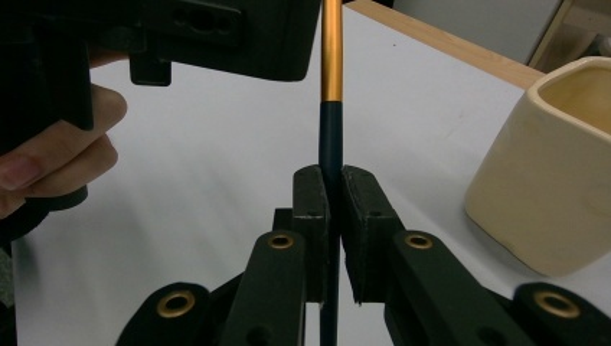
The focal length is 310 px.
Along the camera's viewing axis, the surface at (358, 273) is 76 mm out.
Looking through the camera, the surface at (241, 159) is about 290 mm away.
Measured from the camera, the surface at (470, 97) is 348 mm away.
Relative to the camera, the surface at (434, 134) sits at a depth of 306 mm.
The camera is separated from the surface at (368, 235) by 72 mm.
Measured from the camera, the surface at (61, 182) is 158 mm away.
